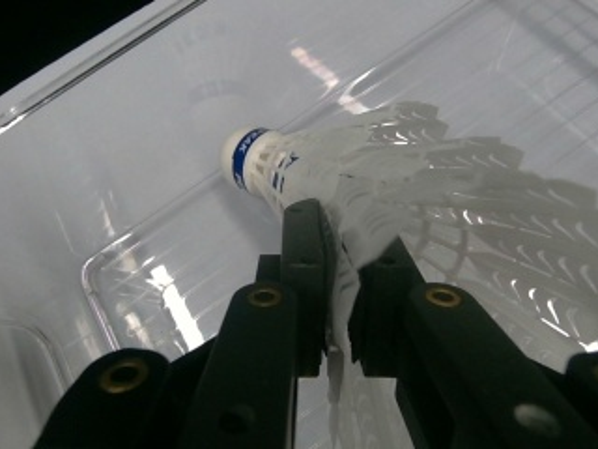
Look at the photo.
### Camera-to-feather skirt near (425,188) range?
0.15 meters.

### Between the surface at (199,137) and the feather skirt near (425,188), how far is it?
0.11 meters.

### Which is nearest the camera out of the surface at (499,330) and the surface at (167,105)?
The surface at (499,330).

